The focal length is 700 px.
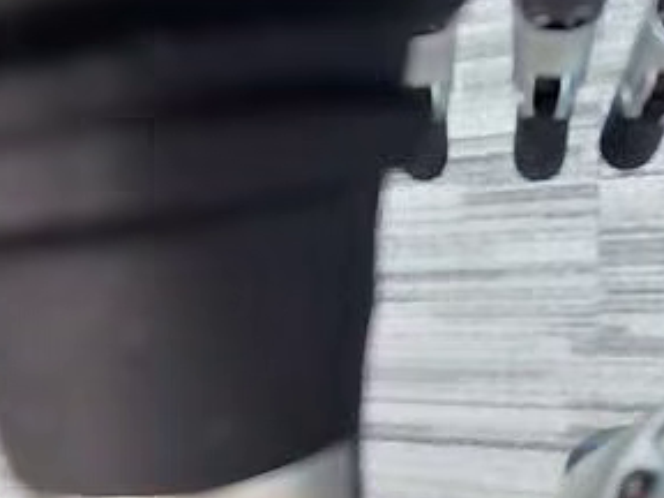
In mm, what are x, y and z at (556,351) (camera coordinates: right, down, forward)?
(185, 84, 545)

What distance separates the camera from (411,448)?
1.967 feet

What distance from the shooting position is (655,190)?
52.4 centimetres

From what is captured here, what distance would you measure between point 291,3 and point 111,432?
30 millimetres

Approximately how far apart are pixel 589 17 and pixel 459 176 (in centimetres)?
48.2

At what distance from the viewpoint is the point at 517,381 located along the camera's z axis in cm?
55.8

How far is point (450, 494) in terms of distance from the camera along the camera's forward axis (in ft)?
1.88

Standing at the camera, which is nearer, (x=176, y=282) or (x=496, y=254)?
(x=176, y=282)

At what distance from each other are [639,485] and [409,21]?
0.430ft

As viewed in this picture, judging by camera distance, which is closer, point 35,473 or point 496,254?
point 35,473

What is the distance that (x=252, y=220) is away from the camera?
0.151 ft

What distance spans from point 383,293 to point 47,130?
23.51 inches

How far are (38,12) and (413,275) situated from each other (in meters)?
0.59

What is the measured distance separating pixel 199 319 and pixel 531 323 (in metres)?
0.55

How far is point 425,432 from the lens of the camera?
1.951ft

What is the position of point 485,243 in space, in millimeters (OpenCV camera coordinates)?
(133, -5, 591)

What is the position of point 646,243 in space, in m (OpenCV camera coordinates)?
(0.248, -0.006, 0.521)

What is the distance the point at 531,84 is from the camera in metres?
0.18

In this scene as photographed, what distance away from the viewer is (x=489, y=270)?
0.58 meters

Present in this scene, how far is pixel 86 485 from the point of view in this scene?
4.9cm

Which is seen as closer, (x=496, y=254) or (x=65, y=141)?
(x=65, y=141)
